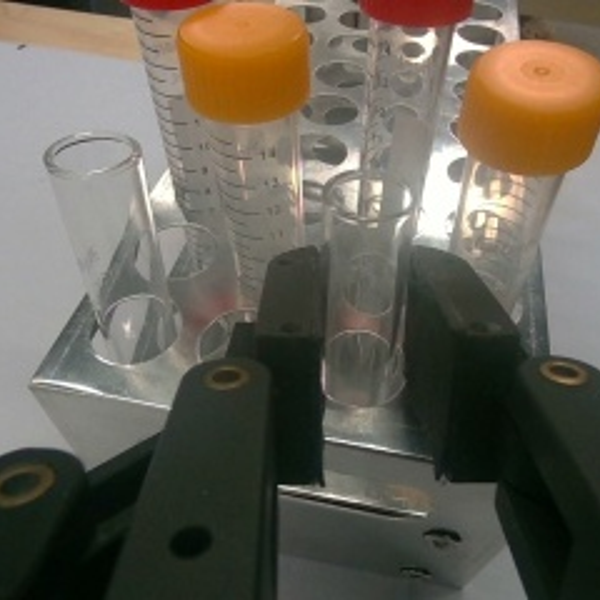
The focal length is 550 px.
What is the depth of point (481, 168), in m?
0.087
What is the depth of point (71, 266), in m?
0.222
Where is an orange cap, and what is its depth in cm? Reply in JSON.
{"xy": [241, 41], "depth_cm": 8.0}
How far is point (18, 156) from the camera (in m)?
0.268
